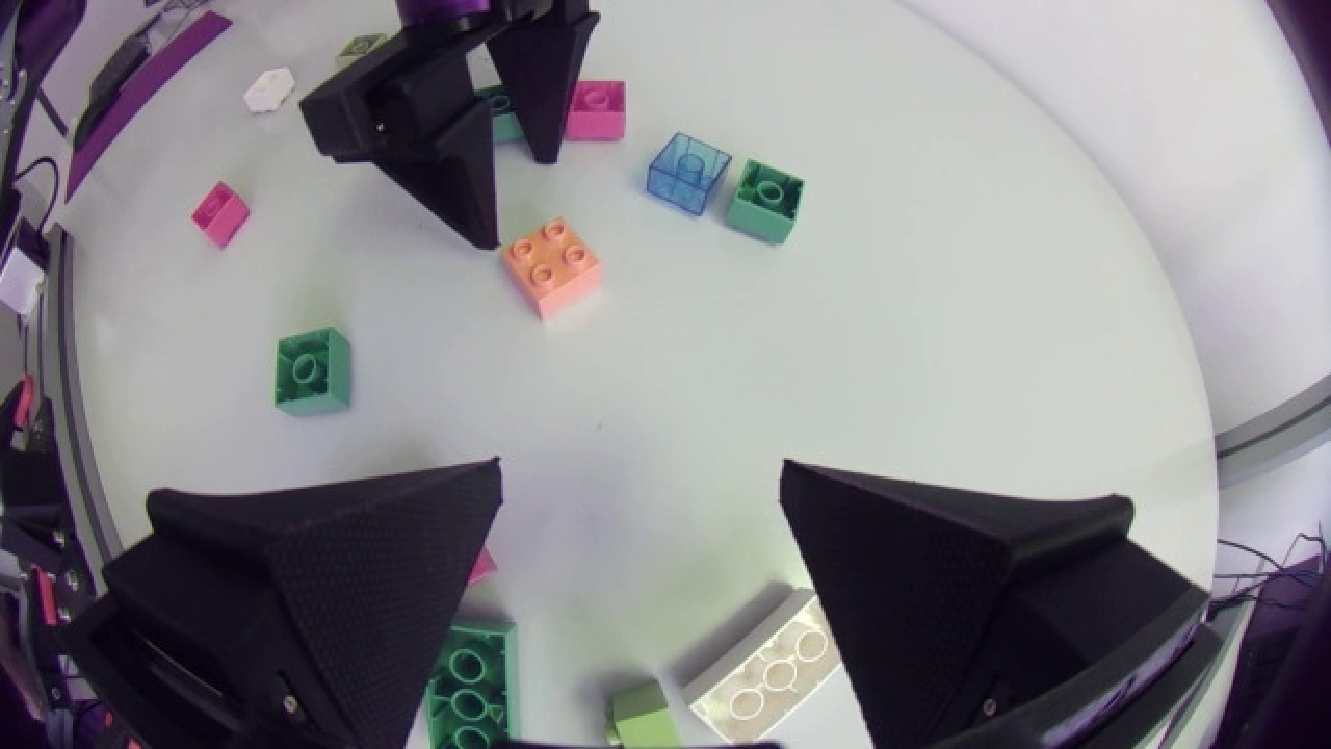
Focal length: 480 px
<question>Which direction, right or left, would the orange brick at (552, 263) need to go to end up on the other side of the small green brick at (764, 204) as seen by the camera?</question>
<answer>right</answer>
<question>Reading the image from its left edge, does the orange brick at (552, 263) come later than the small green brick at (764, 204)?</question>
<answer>no</answer>
